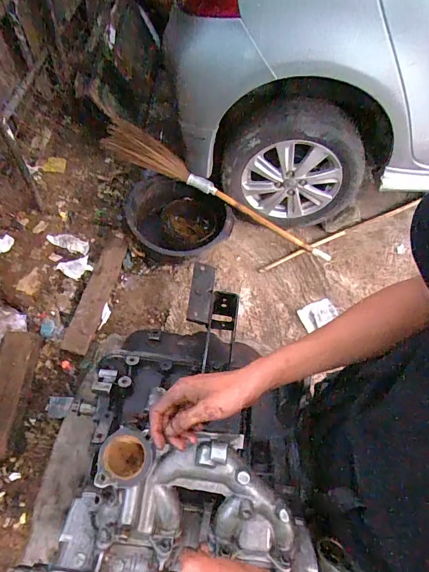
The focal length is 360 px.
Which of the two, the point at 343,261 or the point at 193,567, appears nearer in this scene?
the point at 193,567

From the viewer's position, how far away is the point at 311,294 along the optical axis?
1.535 metres

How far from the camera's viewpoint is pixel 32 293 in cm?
139.5

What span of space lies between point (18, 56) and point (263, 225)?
1.177 meters

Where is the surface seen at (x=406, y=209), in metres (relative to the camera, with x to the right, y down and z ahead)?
(0.908, -0.362, 1.716)

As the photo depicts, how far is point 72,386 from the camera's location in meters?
1.323

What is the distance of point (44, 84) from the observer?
1516 millimetres

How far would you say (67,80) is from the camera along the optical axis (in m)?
1.502

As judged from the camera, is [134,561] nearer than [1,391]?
Yes

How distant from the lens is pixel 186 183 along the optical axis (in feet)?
5.022

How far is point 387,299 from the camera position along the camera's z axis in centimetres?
43.9

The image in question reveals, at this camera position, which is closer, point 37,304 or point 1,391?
point 1,391

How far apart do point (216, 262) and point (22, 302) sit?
789mm

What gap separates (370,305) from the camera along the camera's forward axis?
444 millimetres

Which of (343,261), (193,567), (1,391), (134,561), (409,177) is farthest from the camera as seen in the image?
(343,261)

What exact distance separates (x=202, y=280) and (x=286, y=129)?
84.4 centimetres

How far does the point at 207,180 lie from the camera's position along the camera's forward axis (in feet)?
4.805

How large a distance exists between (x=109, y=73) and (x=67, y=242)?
0.775 meters

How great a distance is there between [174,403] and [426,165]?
136.1 cm

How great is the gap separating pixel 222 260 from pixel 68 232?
2.213ft

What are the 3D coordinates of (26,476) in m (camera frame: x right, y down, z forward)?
(-0.611, 0.621, 1.179)

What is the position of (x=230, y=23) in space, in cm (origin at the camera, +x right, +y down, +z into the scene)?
(4.4, -72.2, 99.7)

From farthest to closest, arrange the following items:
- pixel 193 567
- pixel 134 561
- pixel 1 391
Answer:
1. pixel 1 391
2. pixel 134 561
3. pixel 193 567
